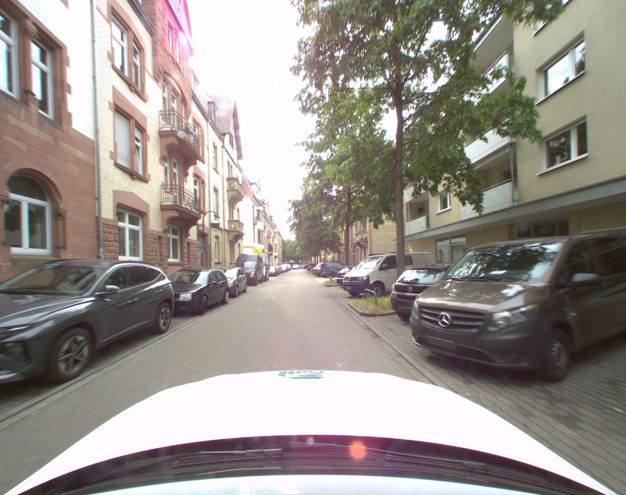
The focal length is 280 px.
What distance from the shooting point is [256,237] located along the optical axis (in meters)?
43.0

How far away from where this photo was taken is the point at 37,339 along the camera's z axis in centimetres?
319

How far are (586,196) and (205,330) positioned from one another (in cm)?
1106

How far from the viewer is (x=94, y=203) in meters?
8.83

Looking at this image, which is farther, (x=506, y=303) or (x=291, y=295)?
(x=291, y=295)

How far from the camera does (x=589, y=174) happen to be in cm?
998

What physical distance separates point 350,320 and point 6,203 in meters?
8.69

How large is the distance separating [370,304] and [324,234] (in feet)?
118

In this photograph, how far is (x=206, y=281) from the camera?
10.4 metres

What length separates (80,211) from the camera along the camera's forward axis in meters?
8.21

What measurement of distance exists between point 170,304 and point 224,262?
17.7 m

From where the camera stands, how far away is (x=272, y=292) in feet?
52.1

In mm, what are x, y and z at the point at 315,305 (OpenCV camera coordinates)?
(61, 2201, 10663)

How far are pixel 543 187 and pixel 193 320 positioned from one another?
13.7m

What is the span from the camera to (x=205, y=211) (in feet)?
64.6

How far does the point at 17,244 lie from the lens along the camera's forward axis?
6.85 metres

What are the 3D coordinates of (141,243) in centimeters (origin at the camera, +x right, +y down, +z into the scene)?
(-744, -16, 1176)

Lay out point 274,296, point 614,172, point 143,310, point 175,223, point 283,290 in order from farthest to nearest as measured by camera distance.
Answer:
1. point 283,290
2. point 175,223
3. point 274,296
4. point 614,172
5. point 143,310

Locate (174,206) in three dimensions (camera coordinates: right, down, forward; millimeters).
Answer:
(-6612, -1884, 13163)

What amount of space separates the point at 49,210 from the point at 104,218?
6.03 ft

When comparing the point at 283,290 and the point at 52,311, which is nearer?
the point at 52,311

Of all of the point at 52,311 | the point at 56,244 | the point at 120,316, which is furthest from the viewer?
the point at 56,244

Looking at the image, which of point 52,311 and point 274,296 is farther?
point 274,296
